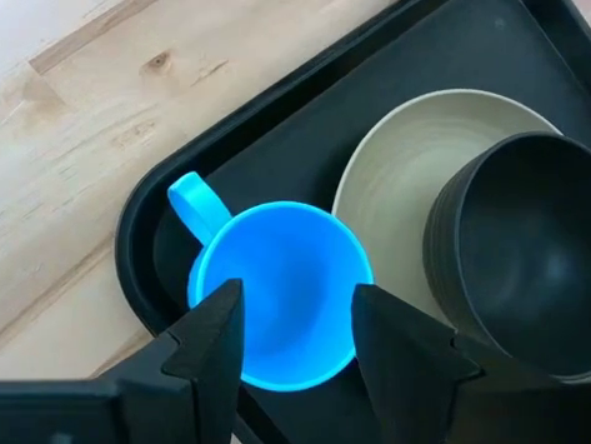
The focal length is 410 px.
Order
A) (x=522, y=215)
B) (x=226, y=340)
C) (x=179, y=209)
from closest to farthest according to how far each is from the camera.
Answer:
(x=226, y=340) < (x=179, y=209) < (x=522, y=215)

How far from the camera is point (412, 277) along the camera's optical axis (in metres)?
0.327

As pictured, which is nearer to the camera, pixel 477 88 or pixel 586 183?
pixel 586 183

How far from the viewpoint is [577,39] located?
407 mm

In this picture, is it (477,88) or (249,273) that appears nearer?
(249,273)

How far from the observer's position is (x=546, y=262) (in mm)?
332

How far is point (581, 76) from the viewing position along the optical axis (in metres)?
0.418

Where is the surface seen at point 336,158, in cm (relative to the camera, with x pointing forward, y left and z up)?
(32.4, -3.1, 5.0)

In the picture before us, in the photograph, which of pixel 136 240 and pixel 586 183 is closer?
pixel 136 240

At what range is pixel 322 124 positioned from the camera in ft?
1.063

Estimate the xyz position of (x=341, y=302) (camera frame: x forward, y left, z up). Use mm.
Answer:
(230, -25, -45)

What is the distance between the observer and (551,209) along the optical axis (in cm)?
32.5

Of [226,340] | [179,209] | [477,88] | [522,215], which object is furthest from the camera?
[477,88]

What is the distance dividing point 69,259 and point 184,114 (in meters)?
0.128

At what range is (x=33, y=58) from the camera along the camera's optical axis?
259mm

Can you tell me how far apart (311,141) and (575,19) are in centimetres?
29.2

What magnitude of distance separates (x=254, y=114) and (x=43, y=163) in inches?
5.74

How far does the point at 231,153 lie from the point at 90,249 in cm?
11.8

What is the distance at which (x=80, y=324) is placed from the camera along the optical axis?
9.72 inches

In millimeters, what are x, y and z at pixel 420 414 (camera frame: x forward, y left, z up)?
(71, -21, -33)

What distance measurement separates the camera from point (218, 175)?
29.0cm

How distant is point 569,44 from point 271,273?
1.226 ft

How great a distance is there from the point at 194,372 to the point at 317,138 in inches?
10.96
